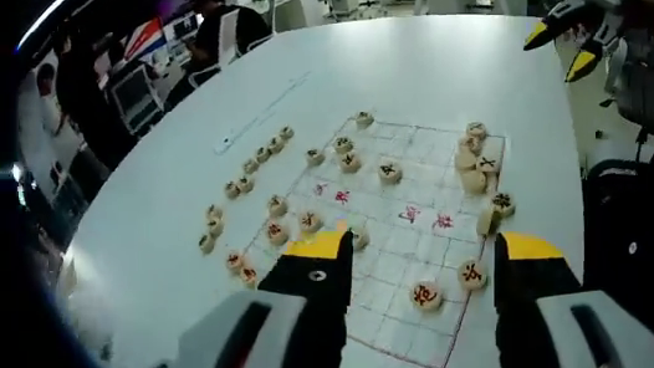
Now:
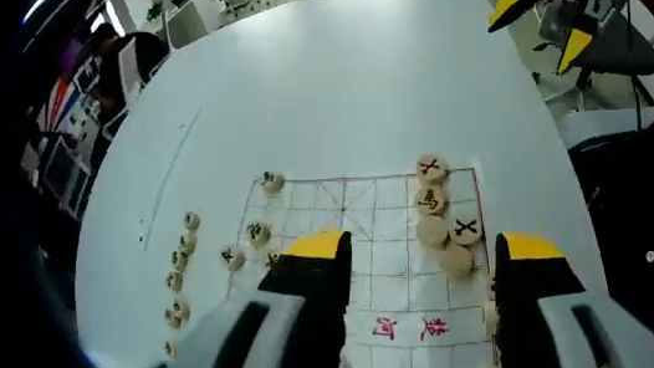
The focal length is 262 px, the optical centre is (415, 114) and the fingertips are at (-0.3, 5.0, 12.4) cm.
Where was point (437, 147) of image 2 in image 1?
[484, 120]
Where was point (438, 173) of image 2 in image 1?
[480, 131]
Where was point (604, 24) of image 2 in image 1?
[608, 48]
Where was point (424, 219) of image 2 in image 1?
[462, 153]
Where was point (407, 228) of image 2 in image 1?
[448, 160]
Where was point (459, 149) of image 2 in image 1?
[498, 125]
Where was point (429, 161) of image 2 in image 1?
[476, 124]
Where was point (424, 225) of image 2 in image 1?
[460, 156]
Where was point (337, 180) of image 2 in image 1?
[411, 127]
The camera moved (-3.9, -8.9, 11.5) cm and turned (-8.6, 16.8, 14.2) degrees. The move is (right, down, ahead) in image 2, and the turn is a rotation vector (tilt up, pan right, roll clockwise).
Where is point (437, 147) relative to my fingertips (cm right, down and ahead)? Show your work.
In image 1: (484, 120)
Lens distortion: small
With the camera's turn undone = (484, 120) rotated by (8.6, -16.8, -14.2) degrees = (401, 74)
Disparity in y = 74 - 147 = -73 px
Pixels from centre = 74 - 114 = -40 px
Depth = (focal length * move down - pixels from centre * move ahead) / disparity = (262 * (-8.9) - (-40) * 11.5) / (-73) = (-2331.8 - (-460)) / (-73) = -1871.8 / (-73) = 25.6 cm
Right of the camera = (x - centre x) * depth / focal length = (437 - 415) * 25.6 / 262 = 2.1 cm
Down from the camera = (y - centre y) * depth / focal length = (147 - 114) * 25.6 / 262 = 3.2 cm
From the fingertips = (right, down, depth) - fingertips = (2.1, 3.2, 25.6) - (-0.3, 5.0, 12.4) = (2.4, -1.8, 13.2) cm
Is that point where the fingertips would close? no
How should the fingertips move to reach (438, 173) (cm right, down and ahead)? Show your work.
In image 1: (480, 131)
Lens distortion: small
With the camera's turn undone = (480, 131) rotated by (8.6, -16.8, -14.2) degrees = (400, 85)
Disparity in y = 85 - 173 = -88 px
Pixels from centre = 85 - 114 = -29 px
Depth = (focal length * move down - pixels from centre * move ahead) / disparity = (262 * (-8.9) - (-29) * 11.5) / (-88) = (-2331.8 - (-333.5)) / (-88) = -1998.3 / (-88) = 22.7 cm
Right of the camera = (x - centre x) * depth / focal length = (438 - 415) * 22.7 / 262 = 2.0 cm
Down from the camera = (y - centre y) * depth / focal length = (173 - 114) * 22.7 / 262 = 5.1 cm
From the fingertips = (right, down, depth) - fingertips = (2.0, 5.1, 22.7) - (-0.3, 5.0, 12.4) = (2.3, 0.1, 10.3) cm
Is that point where the fingertips would close? no
